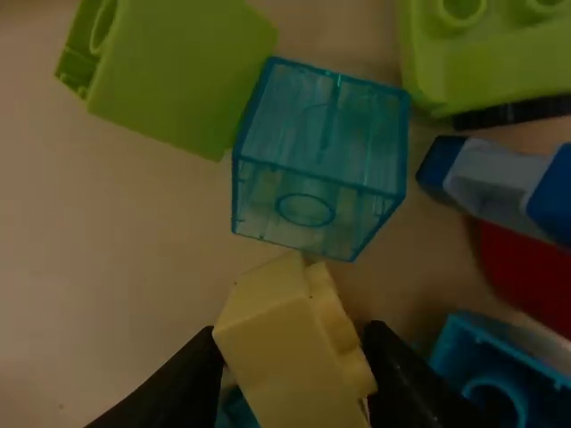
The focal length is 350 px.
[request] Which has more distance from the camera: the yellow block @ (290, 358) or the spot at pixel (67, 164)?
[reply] the spot at pixel (67, 164)
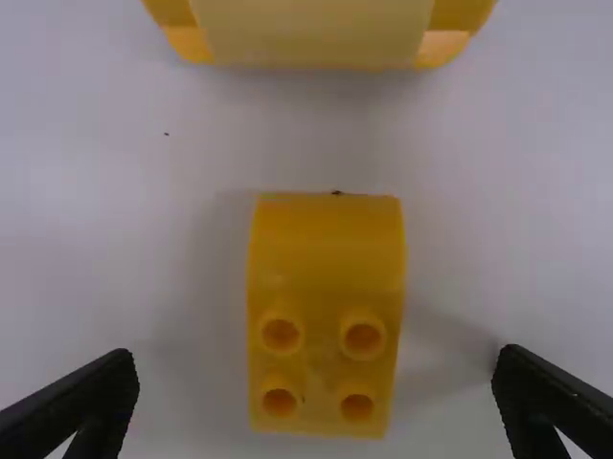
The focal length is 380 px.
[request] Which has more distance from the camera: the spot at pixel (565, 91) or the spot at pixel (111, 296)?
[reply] the spot at pixel (111, 296)
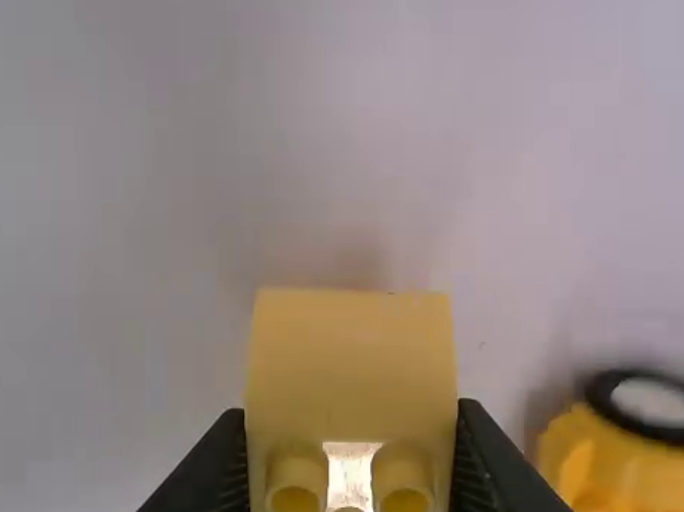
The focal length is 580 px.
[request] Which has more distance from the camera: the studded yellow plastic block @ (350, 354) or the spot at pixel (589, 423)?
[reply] the spot at pixel (589, 423)
